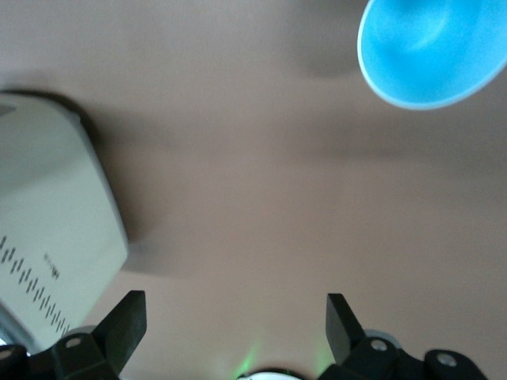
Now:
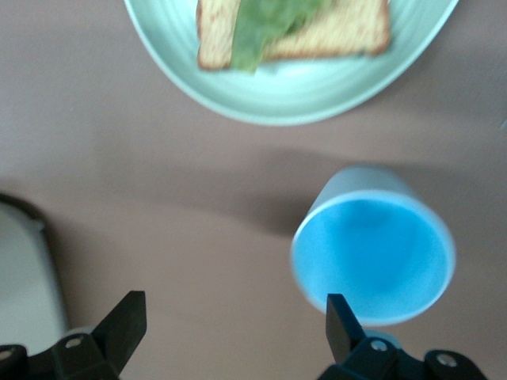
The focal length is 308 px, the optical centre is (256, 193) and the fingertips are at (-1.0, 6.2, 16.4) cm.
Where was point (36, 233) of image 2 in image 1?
[77, 122]
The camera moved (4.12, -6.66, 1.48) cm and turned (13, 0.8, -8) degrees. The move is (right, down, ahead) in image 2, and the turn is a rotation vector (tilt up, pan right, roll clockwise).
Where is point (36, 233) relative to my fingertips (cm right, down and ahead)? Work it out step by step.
In image 1: (77, 122)
Lens distortion: small
Without the rotation = (77, 122) rotated by (-13, -0.8, 8) degrees = (84, 169)
Disparity in y = 169 - 233 = -64 px
Pixels from centre = 169 - 193 = -24 px
Depth = (focal length * move down - pixels from centre * move ahead) / disparity = (308 * (-6.66) - (-24) * 1.48) / (-64) = (-2051.28 - (-35.52)) / (-64) = -2015.76 / (-64) = 31.5 cm
Right of the camera ≈ -22.7 cm
Down from the camera ≈ 4.2 cm
From the fingertips = (right, down, depth) - fingertips = (-22.7, 4.2, 31.5) - (-1.0, 6.2, 16.4) = (-21.7, -2.0, 15.1) cm
Between the fingers? no
